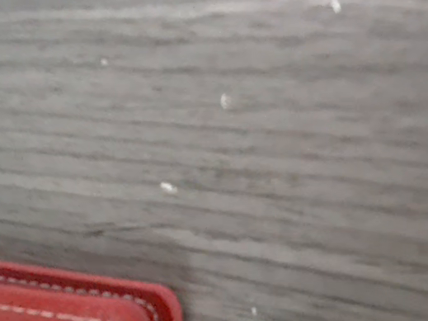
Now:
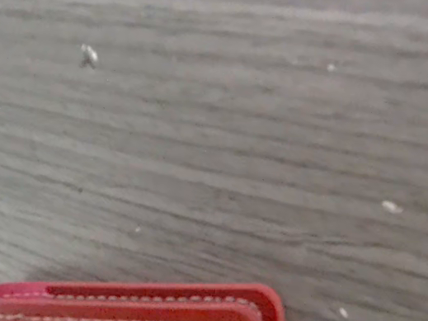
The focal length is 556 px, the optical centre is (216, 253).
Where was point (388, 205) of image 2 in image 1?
[165, 187]
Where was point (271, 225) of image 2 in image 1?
[74, 218]
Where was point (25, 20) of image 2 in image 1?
out of view
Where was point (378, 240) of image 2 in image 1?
[162, 221]
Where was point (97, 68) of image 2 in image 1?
out of view
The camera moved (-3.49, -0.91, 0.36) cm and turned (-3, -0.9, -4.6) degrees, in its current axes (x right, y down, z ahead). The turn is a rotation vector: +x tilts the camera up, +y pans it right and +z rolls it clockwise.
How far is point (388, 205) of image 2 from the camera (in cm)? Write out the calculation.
In image 1: (165, 187)
Lens distortion: small
Without the rotation = (165, 187) rotated by (3, 0.9, 4.6) degrees = (180, 154)
Parallax in x = 180 - 388 = -208 px
Pixels from centre = 180 - 216 = -36 px
Depth = (focal length * move right - pixels from centre * move ahead) / parallax = (556 * (-3.49) - (-36) * 0.36) / (-208) = (-1940.44 - (-12.96)) / (-208) = -1927.48 / (-208) = 9.3 cm
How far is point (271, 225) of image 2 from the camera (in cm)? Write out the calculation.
In image 1: (74, 218)
Lens distortion: small
Without the rotation = (74, 218) rotated by (3, 0.9, 4.6) degrees = (87, 178)
Parallax in x = 87 - 271 = -184 px
Pixels from centre = 87 - 216 = -129 px
Depth = (focal length * move right - pixels from centre * move ahead) / parallax = (556 * (-3.49) - (-129) * 0.36) / (-184) = (-1940.44 - (-46.44)) / (-184) = -1894 / (-184) = 10.3 cm
